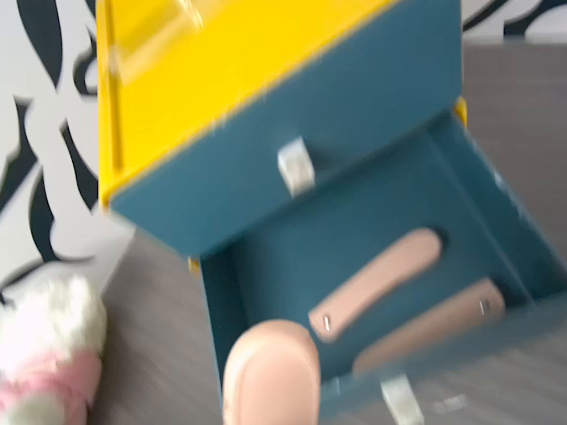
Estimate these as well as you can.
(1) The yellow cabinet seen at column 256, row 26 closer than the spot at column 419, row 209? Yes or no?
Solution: yes
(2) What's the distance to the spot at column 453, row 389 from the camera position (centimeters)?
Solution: 27.9 centimetres from the camera.
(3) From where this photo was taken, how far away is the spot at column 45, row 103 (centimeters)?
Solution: I'd say 47.2 centimetres.
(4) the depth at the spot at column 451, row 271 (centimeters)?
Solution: About 24.1 centimetres from the camera.
